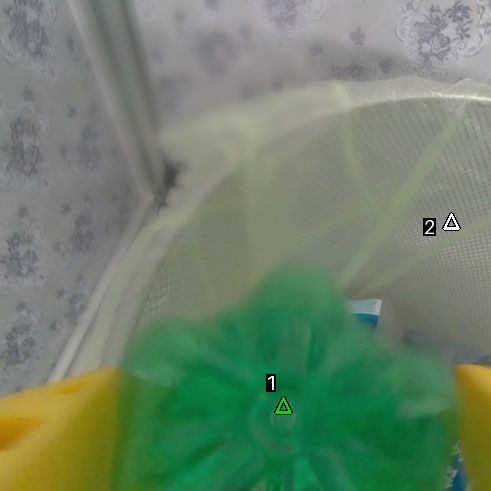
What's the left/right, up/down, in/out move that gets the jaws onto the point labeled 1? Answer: Left 1 millimetre / down 8 millimetres / forward 4 millimetres
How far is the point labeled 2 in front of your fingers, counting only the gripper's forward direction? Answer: 165 millimetres
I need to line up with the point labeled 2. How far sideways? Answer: Right 98 millimetres
